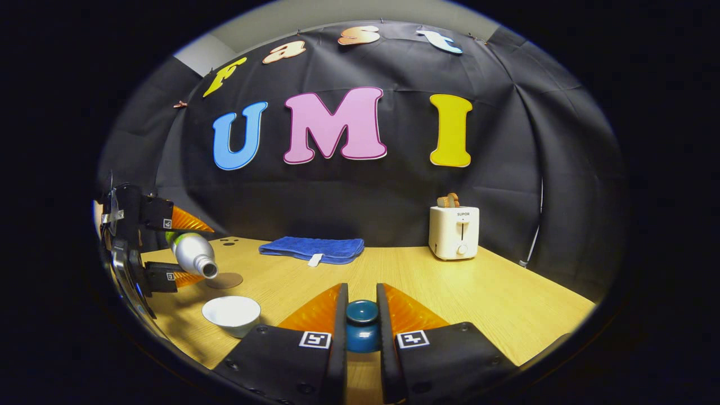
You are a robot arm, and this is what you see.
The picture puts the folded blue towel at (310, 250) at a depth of 584 millimetres.
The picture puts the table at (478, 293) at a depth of 248 millimetres.
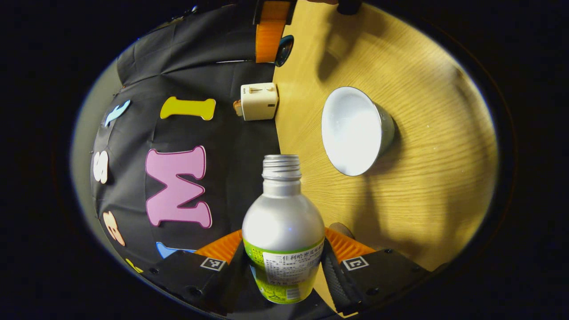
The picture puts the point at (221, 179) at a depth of 483 millimetres.
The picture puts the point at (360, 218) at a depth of 166 millimetres.
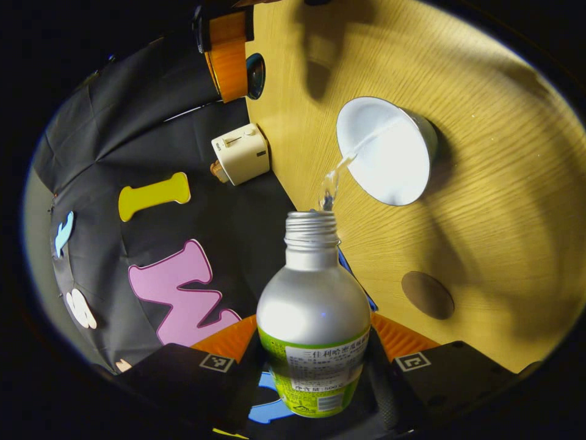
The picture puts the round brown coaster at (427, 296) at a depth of 209 millimetres.
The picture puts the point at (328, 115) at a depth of 217 millimetres.
